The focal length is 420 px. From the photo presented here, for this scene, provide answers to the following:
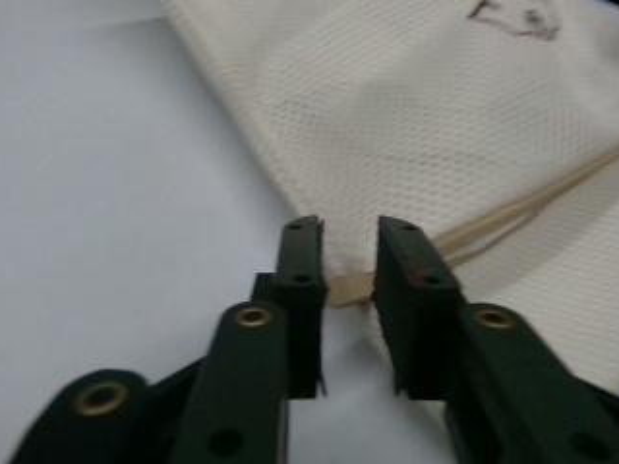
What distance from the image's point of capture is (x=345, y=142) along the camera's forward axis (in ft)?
0.647

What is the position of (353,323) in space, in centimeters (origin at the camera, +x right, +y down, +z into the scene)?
(1.6, 3.4, 15.6)

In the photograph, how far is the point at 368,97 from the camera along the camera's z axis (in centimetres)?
21.0

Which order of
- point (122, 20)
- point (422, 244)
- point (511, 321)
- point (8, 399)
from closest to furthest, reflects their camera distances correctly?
point (511, 321) → point (422, 244) → point (8, 399) → point (122, 20)

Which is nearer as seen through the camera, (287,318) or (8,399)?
(287,318)

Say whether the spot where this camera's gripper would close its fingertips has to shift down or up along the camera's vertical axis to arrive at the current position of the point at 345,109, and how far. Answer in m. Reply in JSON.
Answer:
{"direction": "up", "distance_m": 0.068}

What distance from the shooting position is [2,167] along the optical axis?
0.194 metres

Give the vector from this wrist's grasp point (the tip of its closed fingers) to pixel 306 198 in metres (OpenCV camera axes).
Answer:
(-0.010, -0.022, 0.066)

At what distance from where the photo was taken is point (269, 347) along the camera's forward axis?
0.064 m

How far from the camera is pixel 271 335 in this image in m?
0.067

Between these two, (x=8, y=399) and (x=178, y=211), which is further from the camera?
(x=178, y=211)

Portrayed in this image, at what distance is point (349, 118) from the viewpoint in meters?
0.203

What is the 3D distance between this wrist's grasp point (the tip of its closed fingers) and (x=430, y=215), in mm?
77

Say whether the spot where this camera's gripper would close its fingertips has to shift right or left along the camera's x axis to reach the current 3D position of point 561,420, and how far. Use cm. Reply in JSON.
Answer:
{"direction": "right", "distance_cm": 2.1}

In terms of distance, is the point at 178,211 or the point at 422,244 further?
the point at 178,211

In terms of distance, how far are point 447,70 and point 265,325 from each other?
0.202 meters

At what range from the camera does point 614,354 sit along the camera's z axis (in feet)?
0.514

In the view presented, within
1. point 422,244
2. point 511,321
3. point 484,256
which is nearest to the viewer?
point 511,321

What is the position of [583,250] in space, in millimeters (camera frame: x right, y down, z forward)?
(121, 8, 185)

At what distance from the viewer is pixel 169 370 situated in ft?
0.460

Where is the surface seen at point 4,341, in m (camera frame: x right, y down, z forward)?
(-0.104, 0.037, 0.142)

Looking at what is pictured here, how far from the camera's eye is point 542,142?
0.208m

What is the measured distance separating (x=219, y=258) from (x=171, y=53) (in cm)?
16.9

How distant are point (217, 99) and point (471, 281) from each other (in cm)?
16.8

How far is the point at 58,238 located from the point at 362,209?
0.413ft

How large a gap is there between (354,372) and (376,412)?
0.015 metres
